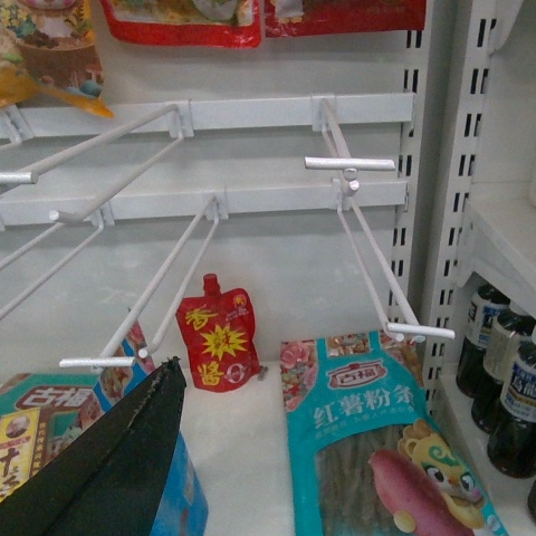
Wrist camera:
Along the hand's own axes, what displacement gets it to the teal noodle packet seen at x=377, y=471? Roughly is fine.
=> right: 2 inches, down: 13 inches and forward: 8 inches
